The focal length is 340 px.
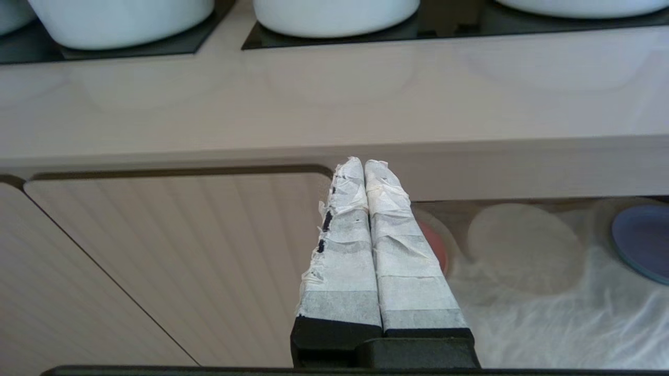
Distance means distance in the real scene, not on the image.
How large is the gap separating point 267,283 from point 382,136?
0.317 metres

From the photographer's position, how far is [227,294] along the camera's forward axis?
57.3 cm

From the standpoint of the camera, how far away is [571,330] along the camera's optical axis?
0.681 meters

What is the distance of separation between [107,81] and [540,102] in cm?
60.5

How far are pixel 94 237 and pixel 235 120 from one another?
0.271 m

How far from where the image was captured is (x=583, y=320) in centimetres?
66.9

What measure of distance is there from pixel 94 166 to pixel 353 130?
0.987 ft

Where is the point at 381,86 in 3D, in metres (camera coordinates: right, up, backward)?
(0.060, 0.138, -0.444)

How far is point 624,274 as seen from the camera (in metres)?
0.682

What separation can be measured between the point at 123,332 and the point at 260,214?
0.516 metres

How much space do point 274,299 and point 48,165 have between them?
0.367 m

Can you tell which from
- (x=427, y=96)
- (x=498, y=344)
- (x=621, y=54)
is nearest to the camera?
(x=427, y=96)

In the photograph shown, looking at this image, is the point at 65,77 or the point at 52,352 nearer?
the point at 65,77

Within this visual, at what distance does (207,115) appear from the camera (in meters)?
0.422

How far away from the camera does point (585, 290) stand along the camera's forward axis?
0.674 meters

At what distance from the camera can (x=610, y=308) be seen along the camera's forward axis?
66.3 cm

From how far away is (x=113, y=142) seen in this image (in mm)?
395

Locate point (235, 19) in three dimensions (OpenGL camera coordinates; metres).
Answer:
(-0.200, 0.348, -0.679)

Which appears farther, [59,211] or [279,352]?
[279,352]

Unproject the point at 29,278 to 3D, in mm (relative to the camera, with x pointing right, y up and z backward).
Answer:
(-504, -142, -553)

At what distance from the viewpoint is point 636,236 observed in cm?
73.3

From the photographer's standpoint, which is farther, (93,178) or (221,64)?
(221,64)

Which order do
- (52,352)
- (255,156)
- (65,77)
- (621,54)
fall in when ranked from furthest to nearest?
(52,352) → (65,77) → (621,54) → (255,156)
